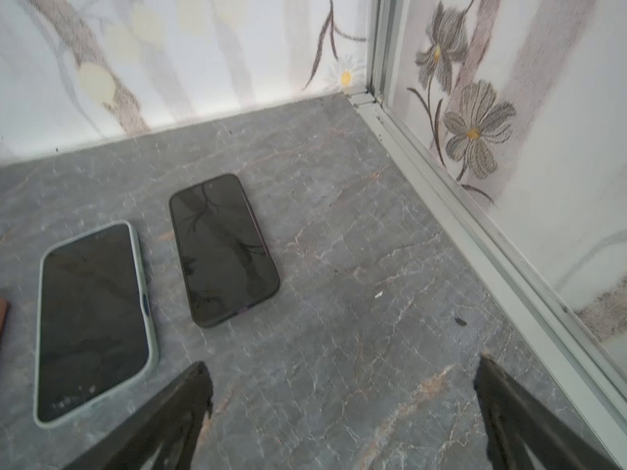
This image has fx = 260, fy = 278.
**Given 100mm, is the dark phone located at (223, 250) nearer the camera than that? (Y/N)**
N

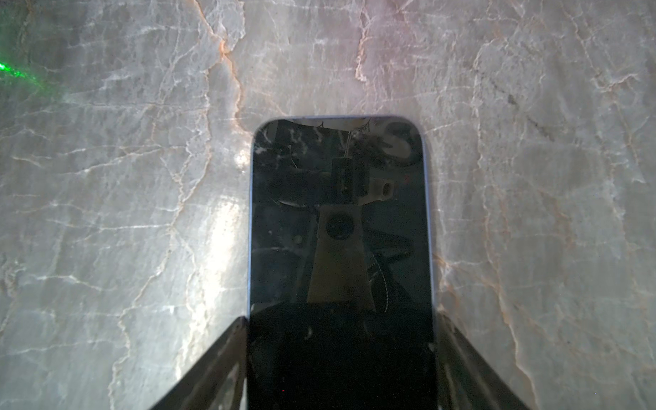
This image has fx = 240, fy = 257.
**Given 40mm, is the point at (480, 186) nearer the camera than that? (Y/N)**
N

